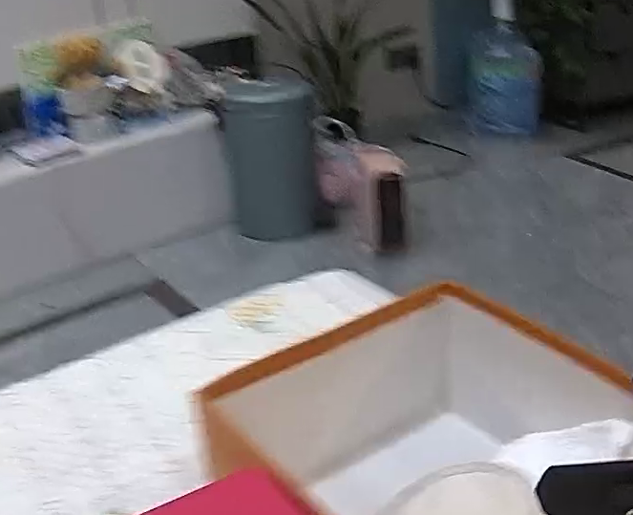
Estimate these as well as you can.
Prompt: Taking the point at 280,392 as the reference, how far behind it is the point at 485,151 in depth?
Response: 1.92 m.

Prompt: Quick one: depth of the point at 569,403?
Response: 0.42 m.

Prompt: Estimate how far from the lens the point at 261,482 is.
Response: 0.31 m.

